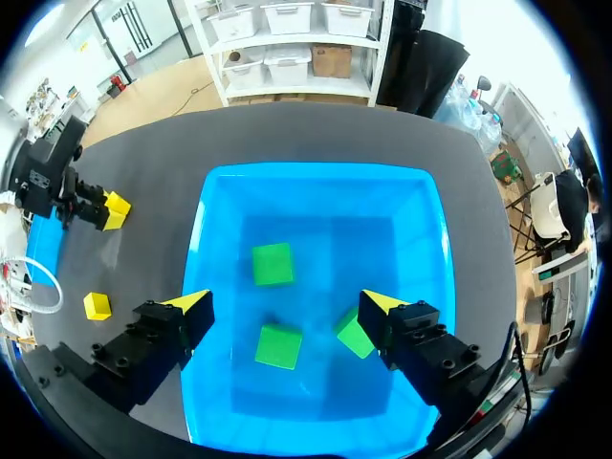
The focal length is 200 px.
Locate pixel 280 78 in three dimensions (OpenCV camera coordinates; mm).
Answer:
(-90, -960, 1091)

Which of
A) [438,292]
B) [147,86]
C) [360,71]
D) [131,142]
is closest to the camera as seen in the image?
[438,292]

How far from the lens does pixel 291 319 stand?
15.9cm

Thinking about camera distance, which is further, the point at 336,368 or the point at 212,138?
the point at 212,138

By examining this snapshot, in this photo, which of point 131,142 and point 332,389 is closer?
point 332,389

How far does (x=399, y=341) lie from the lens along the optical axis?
66 mm

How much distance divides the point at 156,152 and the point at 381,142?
33.5 cm

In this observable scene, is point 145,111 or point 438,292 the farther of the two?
point 145,111

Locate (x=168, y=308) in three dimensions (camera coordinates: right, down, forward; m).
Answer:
(-0.059, 0.040, 0.076)

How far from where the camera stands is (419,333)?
6.2 centimetres

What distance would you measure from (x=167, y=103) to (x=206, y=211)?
2.244m

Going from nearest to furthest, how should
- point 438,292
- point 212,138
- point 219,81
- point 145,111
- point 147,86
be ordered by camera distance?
point 438,292
point 212,138
point 219,81
point 145,111
point 147,86

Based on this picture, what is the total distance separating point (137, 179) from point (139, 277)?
0.518 ft

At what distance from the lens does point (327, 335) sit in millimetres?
152

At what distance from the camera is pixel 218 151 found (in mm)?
239

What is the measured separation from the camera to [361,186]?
13.7 centimetres

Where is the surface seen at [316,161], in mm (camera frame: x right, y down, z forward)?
(24, -70, 220)

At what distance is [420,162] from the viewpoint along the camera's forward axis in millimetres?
212

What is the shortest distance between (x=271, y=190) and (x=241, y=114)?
0.623ft

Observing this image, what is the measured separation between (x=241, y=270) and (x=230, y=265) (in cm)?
1.3

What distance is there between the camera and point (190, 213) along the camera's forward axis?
0.682 ft

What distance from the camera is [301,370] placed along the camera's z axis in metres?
0.142

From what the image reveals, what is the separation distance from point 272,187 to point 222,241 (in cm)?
5.8
